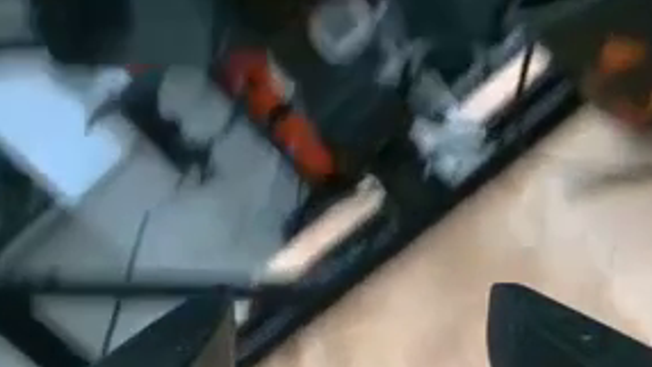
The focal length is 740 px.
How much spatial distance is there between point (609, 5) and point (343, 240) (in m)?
0.359

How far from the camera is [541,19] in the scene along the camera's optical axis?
502 millimetres

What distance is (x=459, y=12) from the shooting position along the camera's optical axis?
0.196 meters

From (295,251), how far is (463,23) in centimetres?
65.0

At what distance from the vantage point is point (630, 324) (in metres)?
0.438

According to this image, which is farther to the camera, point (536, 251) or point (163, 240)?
point (163, 240)

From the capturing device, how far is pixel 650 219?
0.495m

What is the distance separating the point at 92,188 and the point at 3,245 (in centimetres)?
75.0

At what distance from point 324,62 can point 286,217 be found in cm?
251.6

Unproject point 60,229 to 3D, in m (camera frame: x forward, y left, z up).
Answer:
(5.002, 1.841, -0.316)

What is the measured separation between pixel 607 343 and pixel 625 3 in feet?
1.420

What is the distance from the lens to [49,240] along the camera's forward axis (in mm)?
5007

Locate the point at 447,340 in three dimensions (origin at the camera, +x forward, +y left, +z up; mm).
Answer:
(545, -88, -115)

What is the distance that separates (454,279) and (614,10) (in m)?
0.236

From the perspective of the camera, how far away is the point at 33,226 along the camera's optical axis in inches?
195.76

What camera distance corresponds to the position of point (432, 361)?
1.769 feet

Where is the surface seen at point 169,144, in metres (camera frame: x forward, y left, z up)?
(3.969, 0.853, 0.209)

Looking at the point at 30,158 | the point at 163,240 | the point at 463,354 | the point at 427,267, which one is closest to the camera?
the point at 463,354

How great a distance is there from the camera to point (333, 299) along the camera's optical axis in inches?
27.42

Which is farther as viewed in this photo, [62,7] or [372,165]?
[372,165]

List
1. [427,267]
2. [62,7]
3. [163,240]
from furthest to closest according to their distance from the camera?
1. [163,240]
2. [427,267]
3. [62,7]

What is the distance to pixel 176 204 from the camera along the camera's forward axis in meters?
4.694

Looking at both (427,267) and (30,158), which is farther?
(30,158)
